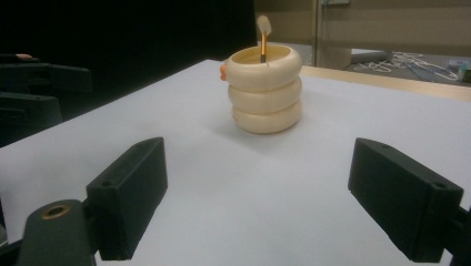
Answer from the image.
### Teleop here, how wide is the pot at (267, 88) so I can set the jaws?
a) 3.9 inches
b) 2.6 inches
a) 3.9 inches

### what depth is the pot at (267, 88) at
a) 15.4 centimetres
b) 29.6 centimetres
b) 29.6 centimetres

